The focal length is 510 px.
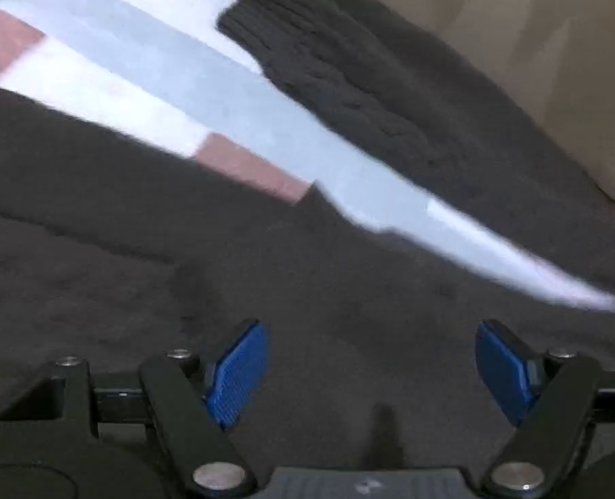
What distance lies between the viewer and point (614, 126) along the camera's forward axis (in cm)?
38.6

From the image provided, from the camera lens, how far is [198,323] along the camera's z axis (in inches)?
9.11

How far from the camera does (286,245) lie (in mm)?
257

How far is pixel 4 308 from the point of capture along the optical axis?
0.666 ft

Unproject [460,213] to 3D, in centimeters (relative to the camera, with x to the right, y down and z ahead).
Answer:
(10.5, -2.4, 34.2)

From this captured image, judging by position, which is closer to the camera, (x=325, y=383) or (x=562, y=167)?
(x=325, y=383)

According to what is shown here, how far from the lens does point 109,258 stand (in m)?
0.23

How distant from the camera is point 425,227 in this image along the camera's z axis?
0.33m

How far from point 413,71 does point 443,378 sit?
22.0 cm

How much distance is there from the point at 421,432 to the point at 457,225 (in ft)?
0.51

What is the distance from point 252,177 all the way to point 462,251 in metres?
0.14

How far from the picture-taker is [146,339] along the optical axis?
0.22 metres

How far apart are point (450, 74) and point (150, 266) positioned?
0.26m

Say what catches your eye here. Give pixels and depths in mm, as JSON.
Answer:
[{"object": "dark knit sweater", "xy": [40, 226], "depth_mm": 224}]

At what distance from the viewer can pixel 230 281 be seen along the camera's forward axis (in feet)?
0.78

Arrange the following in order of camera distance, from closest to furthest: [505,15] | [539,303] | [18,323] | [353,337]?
1. [18,323]
2. [353,337]
3. [539,303]
4. [505,15]

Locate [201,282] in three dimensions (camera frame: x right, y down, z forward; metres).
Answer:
(-0.050, 0.016, 0.237)

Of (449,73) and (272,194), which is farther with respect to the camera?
(449,73)
